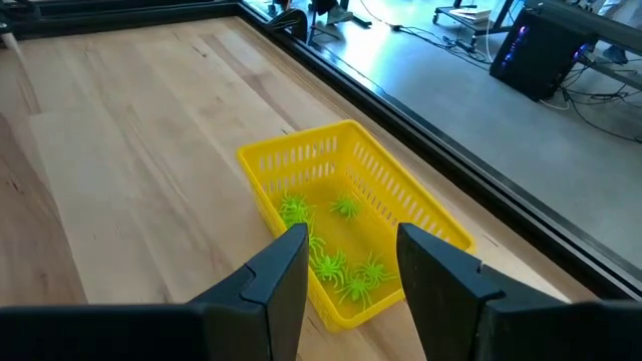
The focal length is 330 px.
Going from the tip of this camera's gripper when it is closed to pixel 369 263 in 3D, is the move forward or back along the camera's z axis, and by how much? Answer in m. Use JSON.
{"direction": "forward", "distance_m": 0.145}

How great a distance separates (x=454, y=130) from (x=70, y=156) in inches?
80.83

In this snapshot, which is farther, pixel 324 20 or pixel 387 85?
pixel 324 20

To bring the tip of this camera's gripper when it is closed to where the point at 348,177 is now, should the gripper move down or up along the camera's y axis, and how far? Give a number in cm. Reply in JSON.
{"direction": "up", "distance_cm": 2.2}

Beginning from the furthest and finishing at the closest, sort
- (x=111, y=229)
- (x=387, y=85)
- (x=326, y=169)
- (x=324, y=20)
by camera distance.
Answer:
(x=324, y=20) > (x=387, y=85) > (x=326, y=169) > (x=111, y=229)

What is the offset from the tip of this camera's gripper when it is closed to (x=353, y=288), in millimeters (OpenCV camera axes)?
(8, 59, 126)

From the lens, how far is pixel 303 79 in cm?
44.7

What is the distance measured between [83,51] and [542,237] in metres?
0.57

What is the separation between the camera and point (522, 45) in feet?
7.98

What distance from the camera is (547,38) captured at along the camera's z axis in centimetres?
229.8

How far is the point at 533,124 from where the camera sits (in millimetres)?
2229

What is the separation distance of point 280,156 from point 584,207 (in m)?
2.01

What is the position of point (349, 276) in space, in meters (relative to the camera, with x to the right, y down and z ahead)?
(0.016, 0.071, 0.242)

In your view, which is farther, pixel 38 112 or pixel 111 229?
pixel 38 112

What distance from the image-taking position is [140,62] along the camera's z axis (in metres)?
0.42

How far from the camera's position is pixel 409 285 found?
0.306 ft

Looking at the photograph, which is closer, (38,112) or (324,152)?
(324,152)

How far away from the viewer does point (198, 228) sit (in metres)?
0.26

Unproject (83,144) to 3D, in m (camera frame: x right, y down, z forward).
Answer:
(-0.230, -0.034, 0.303)

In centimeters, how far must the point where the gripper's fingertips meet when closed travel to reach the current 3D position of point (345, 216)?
17.5

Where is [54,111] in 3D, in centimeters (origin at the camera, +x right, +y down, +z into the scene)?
(-27.9, -7.1, 32.8)

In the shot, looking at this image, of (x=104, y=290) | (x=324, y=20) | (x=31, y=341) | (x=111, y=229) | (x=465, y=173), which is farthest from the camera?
(x=324, y=20)

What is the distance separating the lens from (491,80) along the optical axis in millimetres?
2636

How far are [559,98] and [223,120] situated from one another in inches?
118.92

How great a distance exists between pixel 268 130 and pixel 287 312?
0.30 metres

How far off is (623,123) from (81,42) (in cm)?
322.4

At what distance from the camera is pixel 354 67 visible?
2.46 m
